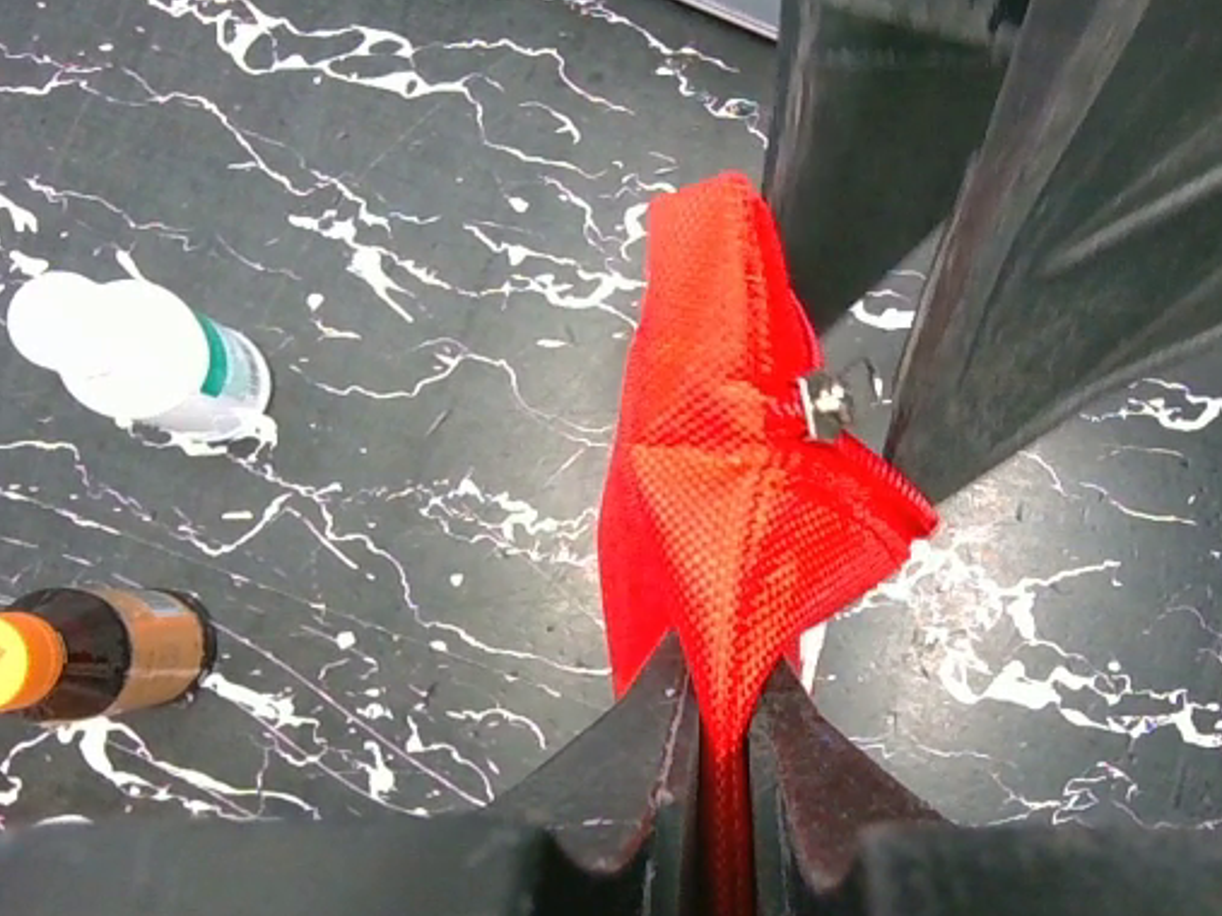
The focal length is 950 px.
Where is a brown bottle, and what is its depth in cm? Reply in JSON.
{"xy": [90, 652], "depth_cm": 29.3}
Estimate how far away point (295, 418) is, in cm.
37.4
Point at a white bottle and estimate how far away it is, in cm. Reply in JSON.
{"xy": [143, 360], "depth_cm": 29.5}
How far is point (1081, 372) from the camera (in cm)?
12.7
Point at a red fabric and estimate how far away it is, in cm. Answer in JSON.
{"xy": [743, 529], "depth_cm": 10.5}
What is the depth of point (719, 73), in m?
0.397
